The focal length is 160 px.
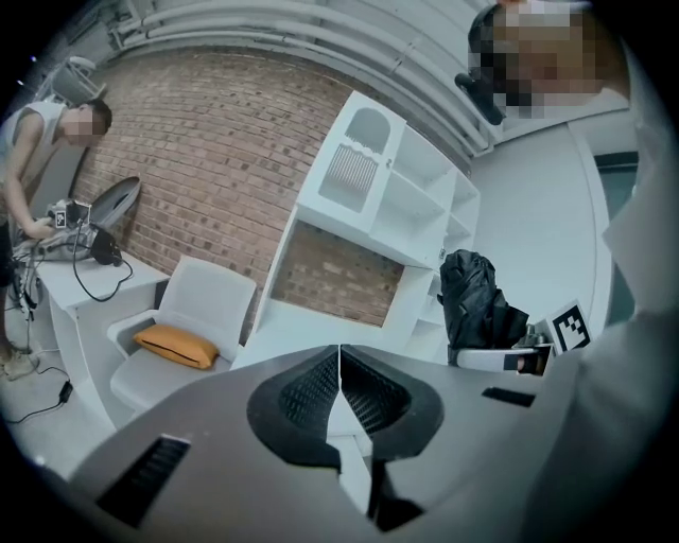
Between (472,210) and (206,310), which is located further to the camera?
(472,210)

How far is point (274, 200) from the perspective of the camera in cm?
77.8

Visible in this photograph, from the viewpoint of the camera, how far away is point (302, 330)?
0.710m

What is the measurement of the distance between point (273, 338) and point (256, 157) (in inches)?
35.84

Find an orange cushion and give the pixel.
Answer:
(175, 345)

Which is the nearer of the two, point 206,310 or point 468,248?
point 206,310

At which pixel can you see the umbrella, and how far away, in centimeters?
[479,301], 16.0 centimeters

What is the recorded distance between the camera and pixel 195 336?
56.4 centimetres

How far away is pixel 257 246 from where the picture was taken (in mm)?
780

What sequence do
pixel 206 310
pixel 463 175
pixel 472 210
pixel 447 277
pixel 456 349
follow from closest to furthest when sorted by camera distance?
pixel 456 349 < pixel 447 277 < pixel 206 310 < pixel 463 175 < pixel 472 210

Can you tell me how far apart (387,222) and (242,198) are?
31.95 inches

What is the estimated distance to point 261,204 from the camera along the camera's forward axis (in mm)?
760

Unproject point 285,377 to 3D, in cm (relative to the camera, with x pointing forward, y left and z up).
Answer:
(6.5, 2.5, -5.1)

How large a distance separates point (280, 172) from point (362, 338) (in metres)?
1.032

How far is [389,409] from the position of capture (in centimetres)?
6.1

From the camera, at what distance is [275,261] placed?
1.736 ft

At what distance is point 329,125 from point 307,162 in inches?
12.47

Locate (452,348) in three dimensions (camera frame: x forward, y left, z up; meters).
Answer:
(0.175, -0.152, -0.107)

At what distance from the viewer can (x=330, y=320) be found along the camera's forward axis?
2.773 feet
